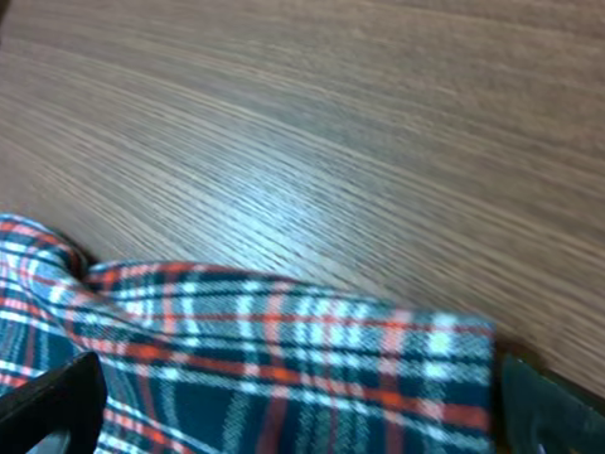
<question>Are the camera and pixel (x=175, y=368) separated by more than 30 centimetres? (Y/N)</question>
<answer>N</answer>
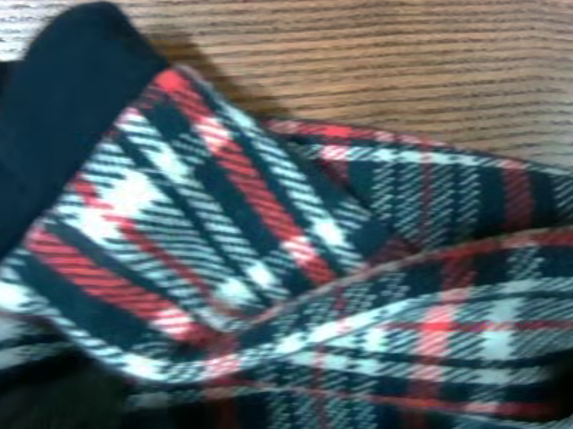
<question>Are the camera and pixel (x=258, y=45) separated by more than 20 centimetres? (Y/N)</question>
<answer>N</answer>
